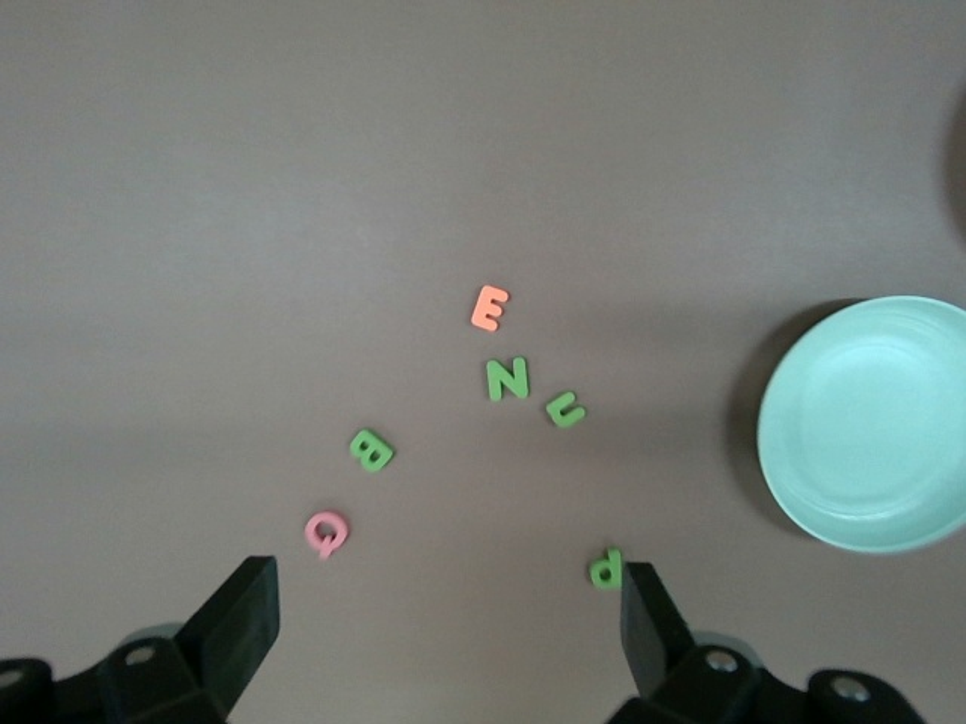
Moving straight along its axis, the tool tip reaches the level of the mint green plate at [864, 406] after 29.5 centimeters.
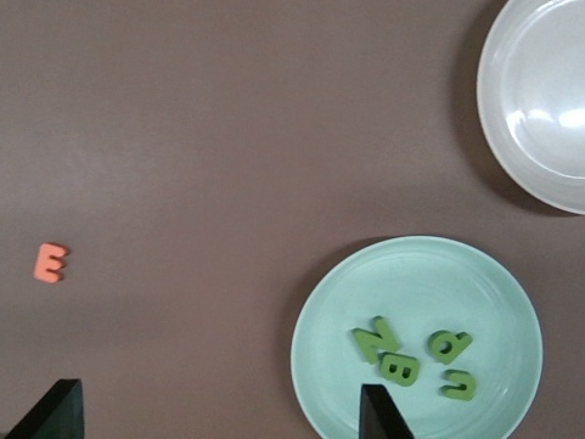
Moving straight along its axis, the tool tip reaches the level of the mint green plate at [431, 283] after 22.6 centimeters.
